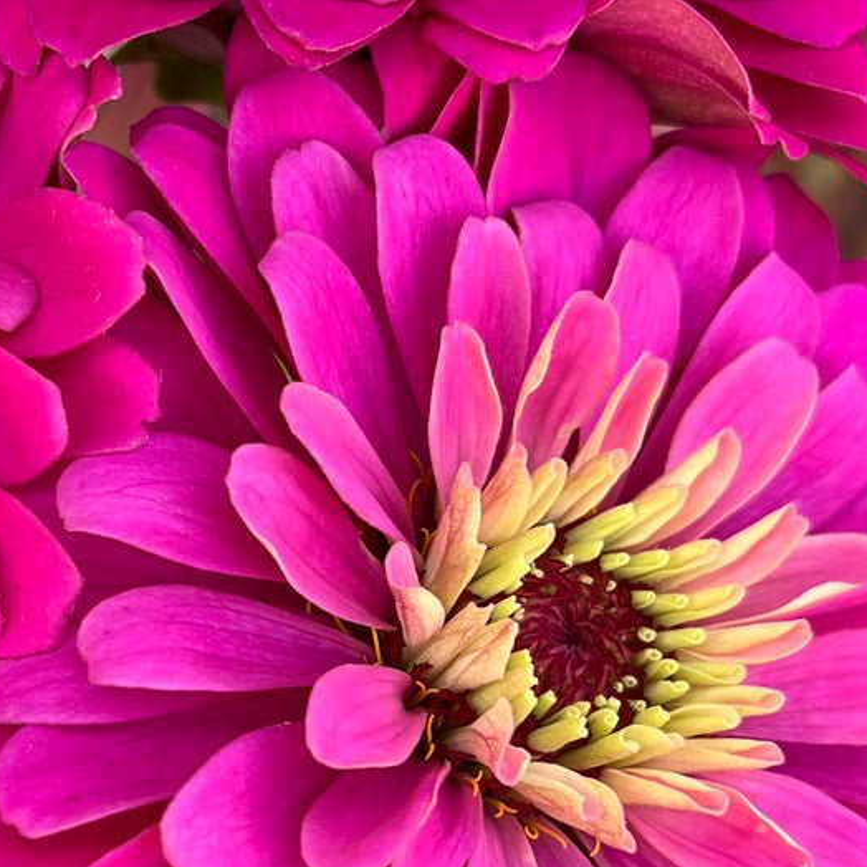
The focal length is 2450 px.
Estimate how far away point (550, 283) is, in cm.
20.0
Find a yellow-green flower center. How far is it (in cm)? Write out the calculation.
Location: (594, 637)
Opposite edges: (394, 586), (773, 689)
Size in pixels = sqrt((773 - 394)^2 + (689 - 586)^2) = 393 px
True size: about 3.3 cm
Distance from the camera = focal length * true size / size in pixels = 2450 * 3.3 / 393 = 20.6 cm
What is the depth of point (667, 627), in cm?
20.8
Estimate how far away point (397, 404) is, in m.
0.20
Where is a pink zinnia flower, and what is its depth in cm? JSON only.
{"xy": [512, 747], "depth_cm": 19.8}
